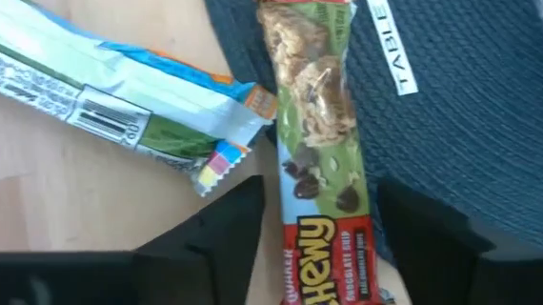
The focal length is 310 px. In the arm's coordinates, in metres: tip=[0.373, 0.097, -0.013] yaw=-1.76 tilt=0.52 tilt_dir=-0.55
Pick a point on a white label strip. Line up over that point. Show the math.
White label strip: pixel (392, 48)
Spot straight below the gripper: (320, 187)
Error right in the picture ≈ 0.031 m
Error up in the picture ≈ 0.055 m
Picture right, in the arm's axes = (cos(yaw), sin(yaw)) = (cos(-1.76), sin(-1.76)) = (-0.188, -0.982)
Picture up, in the arm's axes = (-sin(yaw), cos(yaw)) = (0.982, -0.188)
Move = error right × picture right + error up × picture up = 0.031 × (-0.188, -0.982) + 0.055 × (0.982, -0.188) = (0.048, -0.041) m
Target = tip + move = (0.373, 0.097) + (0.048, -0.041) = (0.421, 0.056) m
Distance to move = √(0.048² + (-0.041)²) = 0.063 m
Lined up before the move (within 0.02 m)? 0.063 ≥ 0.02, so no
